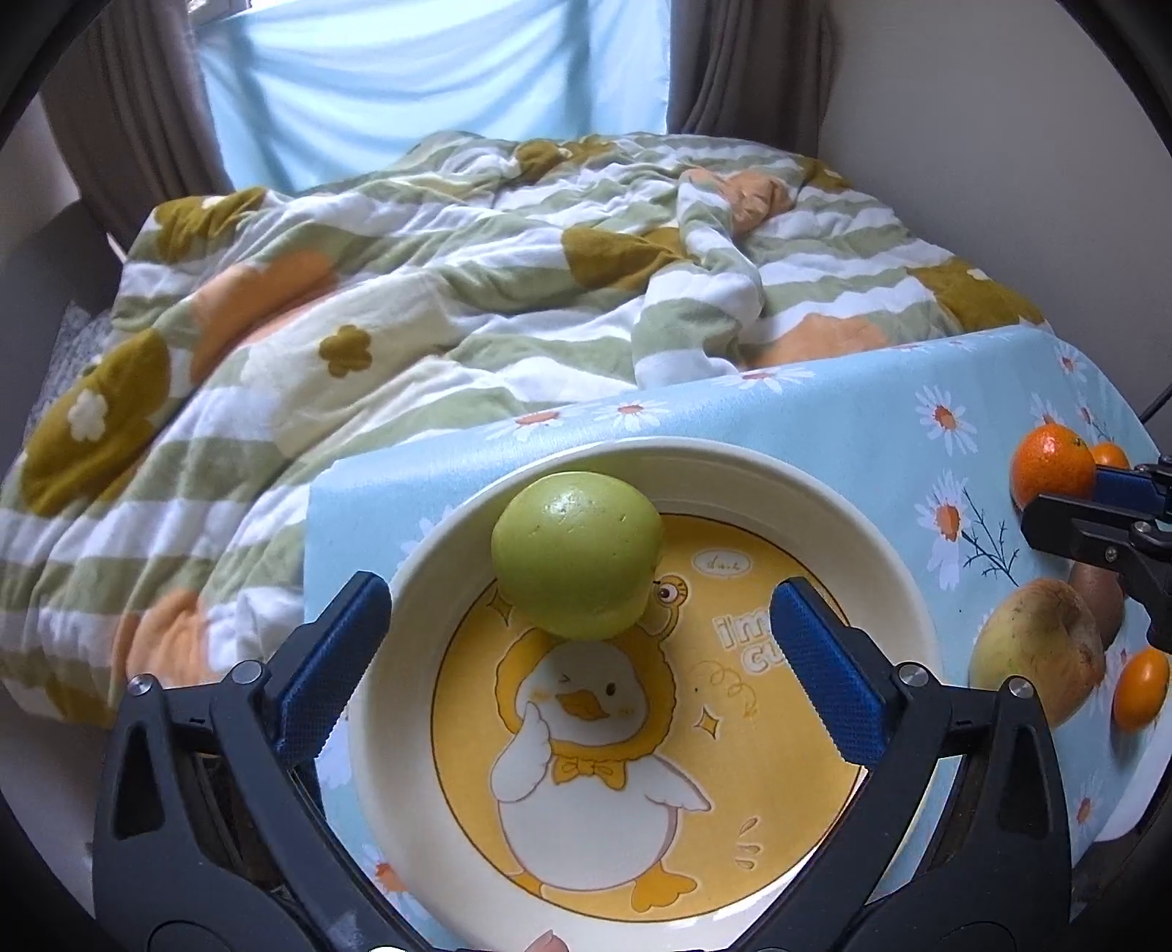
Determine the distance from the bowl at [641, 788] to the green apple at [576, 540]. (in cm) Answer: 9.2 centimeters
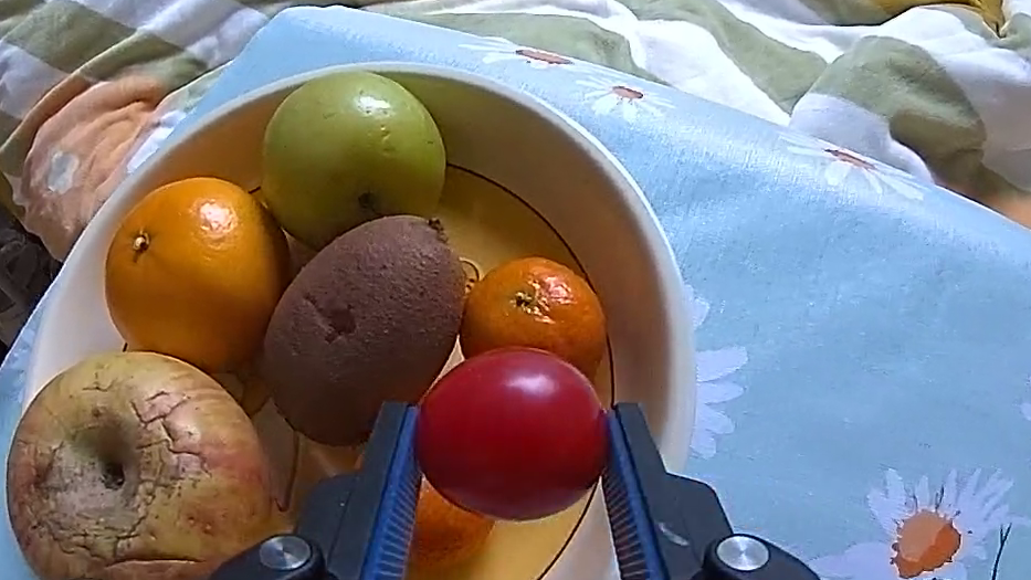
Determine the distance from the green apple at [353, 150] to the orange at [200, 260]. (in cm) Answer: 5.1 centimeters
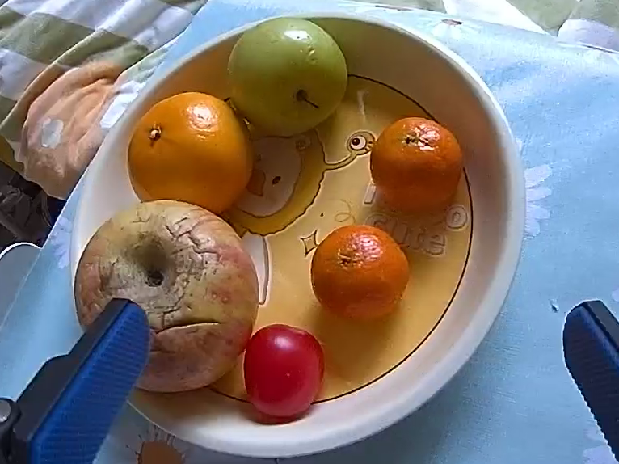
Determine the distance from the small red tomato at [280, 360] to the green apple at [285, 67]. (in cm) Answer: 11.8 centimeters
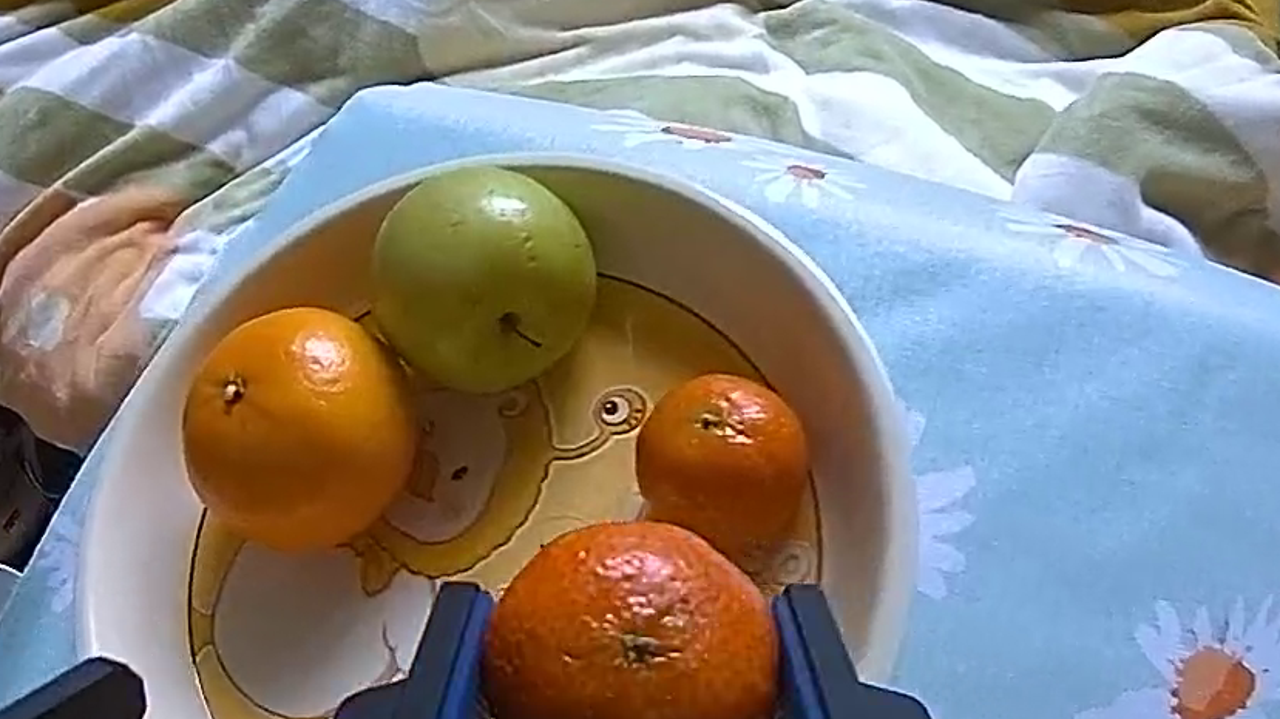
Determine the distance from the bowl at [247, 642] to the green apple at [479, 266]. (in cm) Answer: 11.3 centimeters
